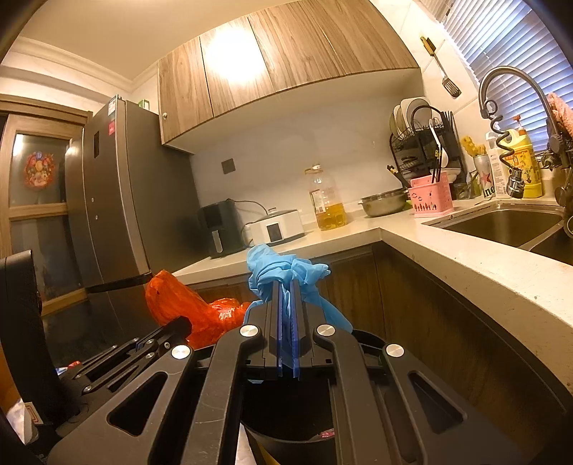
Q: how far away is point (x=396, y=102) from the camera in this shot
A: roughly 113.5 cm
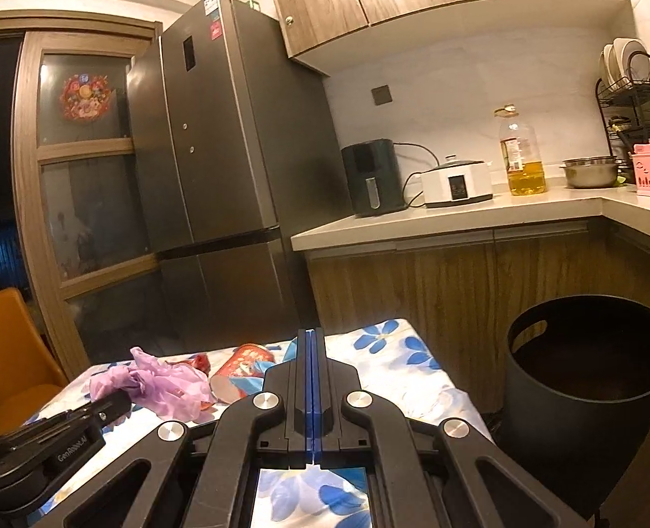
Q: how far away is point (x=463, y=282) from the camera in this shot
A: roughly 82.5 cm
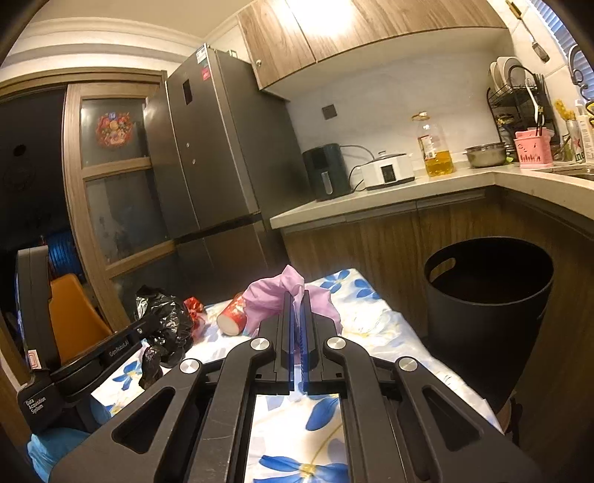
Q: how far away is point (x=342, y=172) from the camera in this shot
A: roughly 121.2 cm
